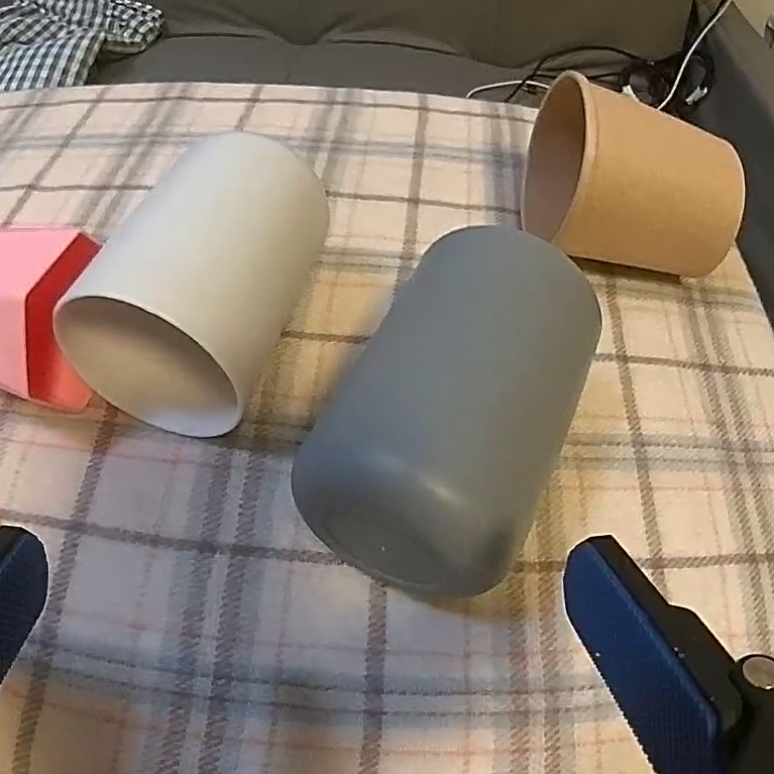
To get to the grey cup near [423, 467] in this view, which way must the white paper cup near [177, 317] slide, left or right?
right

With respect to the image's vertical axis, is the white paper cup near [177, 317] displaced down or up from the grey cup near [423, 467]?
up

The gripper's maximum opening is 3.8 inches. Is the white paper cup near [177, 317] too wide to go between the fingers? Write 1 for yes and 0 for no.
0

